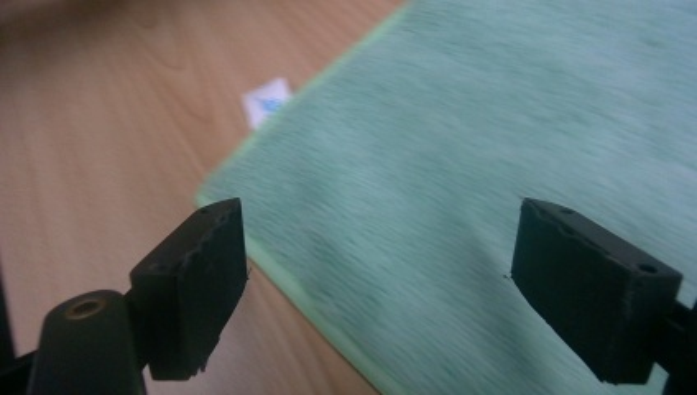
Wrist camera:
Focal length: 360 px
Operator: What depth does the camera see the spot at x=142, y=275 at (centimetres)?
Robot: 6.1 cm.
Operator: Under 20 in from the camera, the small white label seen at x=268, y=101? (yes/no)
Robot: Yes.
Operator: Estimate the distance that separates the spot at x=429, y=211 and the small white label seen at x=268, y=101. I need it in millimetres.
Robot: 88 mm.
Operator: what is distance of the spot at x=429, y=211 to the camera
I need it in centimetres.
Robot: 13.2 cm.
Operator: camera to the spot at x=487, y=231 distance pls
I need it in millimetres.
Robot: 127 mm.
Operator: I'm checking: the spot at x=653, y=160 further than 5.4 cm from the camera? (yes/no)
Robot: Yes.
